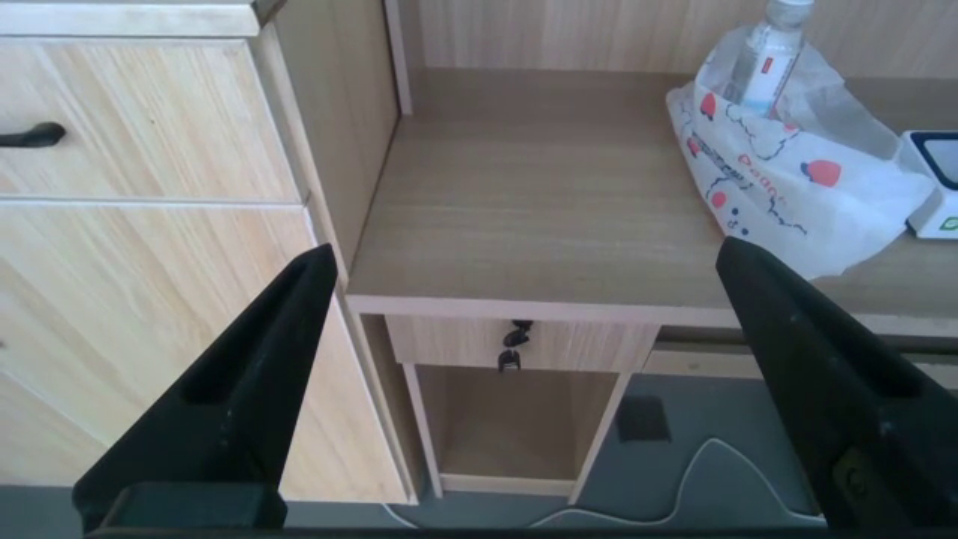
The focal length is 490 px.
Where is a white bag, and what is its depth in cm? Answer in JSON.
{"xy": [806, 189], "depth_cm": 40.9}
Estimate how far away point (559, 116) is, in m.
0.633
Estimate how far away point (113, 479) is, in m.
0.068
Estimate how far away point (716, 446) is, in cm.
102.0
